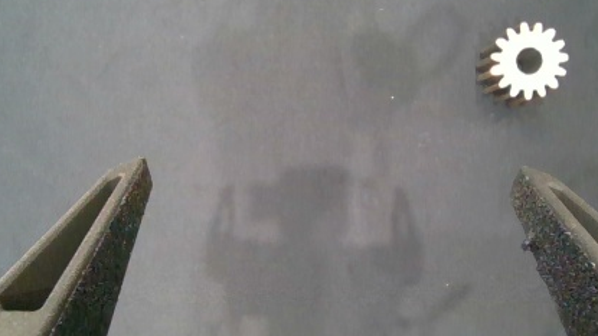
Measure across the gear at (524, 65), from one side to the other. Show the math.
Actual size ≈ 3.9 cm
Edges: (498, 38), (546, 89)
Apparent size = √((546 − 498)² + (89 − 38)²) = 70 px
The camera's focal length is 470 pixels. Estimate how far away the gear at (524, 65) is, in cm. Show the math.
Distance = focal length × actual size / apparent size = 470 × 3.9 / 70 = 26.2 cm
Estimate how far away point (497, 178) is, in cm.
28.7
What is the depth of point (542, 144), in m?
0.28
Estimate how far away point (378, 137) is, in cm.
28.8
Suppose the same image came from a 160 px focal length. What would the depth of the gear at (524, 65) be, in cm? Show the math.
Distance = focal length × actual size / apparent size = 160 × 3.9 / 70 = 8.9 cm
